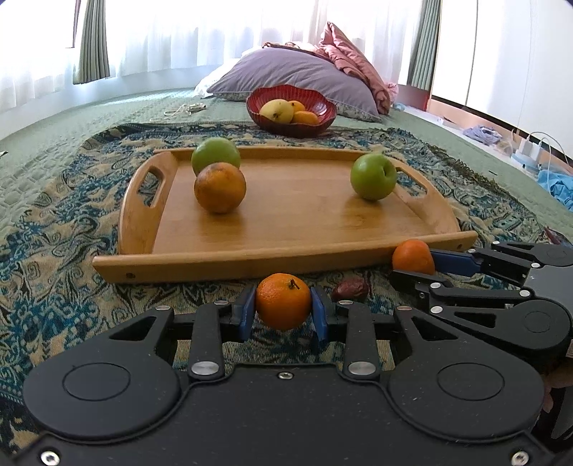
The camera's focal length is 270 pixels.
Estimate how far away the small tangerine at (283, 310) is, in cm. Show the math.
Physical span ≈ 2.9 cm
Edges: (283, 273), (283, 331)
Apparent span = 331 - 273 = 58 px
Distance from the camera = focal length × physical span / apparent span = 270 × 2.9 / 58 = 13.5 cm
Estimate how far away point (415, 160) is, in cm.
50.9
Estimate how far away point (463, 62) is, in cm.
109.3
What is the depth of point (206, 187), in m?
0.239
